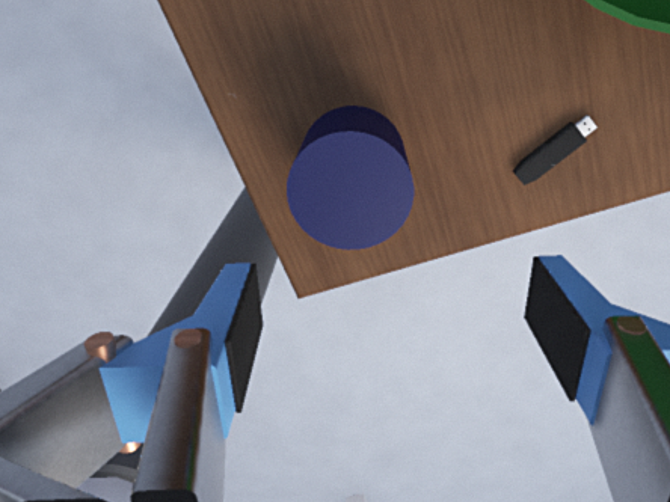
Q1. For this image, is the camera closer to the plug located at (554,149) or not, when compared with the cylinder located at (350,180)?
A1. no

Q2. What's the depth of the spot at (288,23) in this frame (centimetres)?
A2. 20.1 centimetres or so.

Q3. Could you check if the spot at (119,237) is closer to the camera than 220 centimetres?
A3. yes

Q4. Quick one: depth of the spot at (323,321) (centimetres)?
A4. I'd say 125.4 centimetres.

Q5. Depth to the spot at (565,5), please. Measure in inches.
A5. Somewhere near 7.5 inches.

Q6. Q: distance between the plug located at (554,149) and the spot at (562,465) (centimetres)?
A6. ~153.4 centimetres

